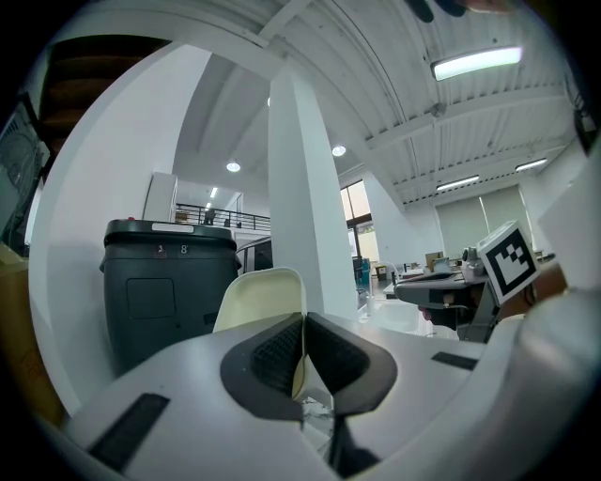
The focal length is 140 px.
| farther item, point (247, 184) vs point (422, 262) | point (247, 184) |
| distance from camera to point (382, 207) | 4.8 m |
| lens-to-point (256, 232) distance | 6.0 m |
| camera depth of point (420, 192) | 3.5 m |
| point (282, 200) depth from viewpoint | 0.5 m |
